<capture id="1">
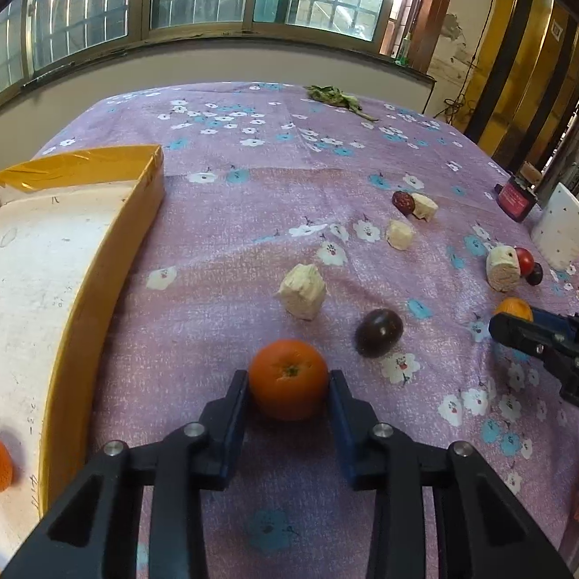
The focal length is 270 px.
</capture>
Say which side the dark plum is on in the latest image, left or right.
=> right
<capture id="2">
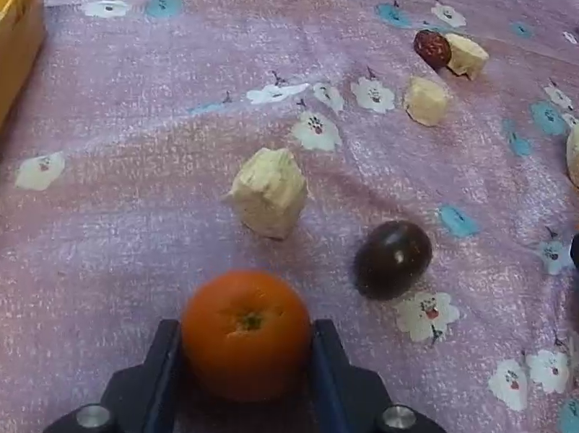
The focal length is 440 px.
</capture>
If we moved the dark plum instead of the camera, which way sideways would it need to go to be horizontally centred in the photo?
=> left
